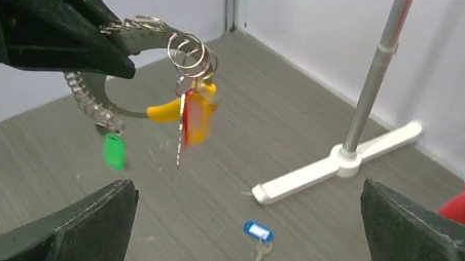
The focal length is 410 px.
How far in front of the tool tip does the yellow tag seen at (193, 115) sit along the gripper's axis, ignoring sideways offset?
11.9 cm
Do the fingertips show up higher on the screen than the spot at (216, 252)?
Yes
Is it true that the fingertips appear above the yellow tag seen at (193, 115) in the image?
No
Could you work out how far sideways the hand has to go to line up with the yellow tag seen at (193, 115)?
Left: 4.0 cm
